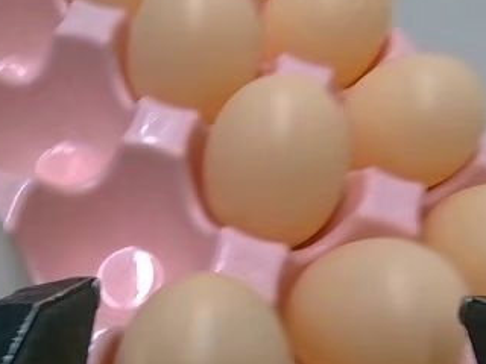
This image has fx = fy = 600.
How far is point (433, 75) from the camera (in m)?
0.164
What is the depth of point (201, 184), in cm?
16.0
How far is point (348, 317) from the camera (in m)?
0.131
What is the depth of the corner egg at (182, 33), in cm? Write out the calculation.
True size ≈ 3.7 cm
Opposite edges: (135, 15), (258, 63)
Size in pixels = √((258 - 135)² + (63 - 15)²) = 132 px
Distance from the camera = focal length × true size / size in pixels = 600 × 3.7 / 132 = 16.8 cm
